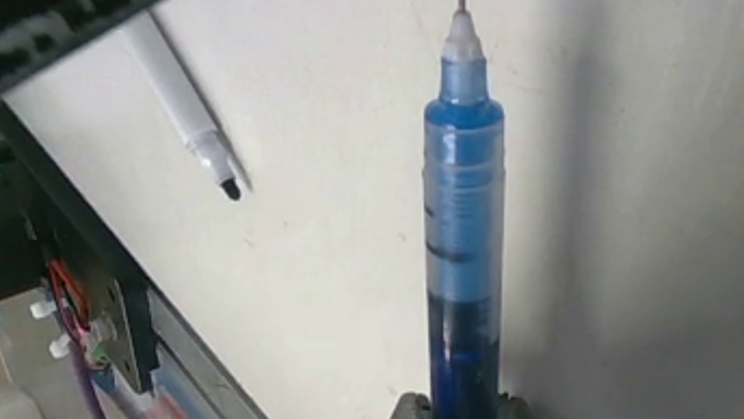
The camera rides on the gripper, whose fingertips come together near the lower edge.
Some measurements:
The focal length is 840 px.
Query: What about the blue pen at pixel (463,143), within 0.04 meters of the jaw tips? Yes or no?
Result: no
